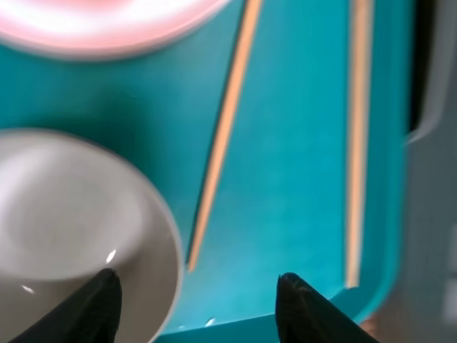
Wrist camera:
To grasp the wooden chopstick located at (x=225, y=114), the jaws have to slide right.
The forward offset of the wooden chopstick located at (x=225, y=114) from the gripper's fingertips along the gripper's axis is 4.2 in.
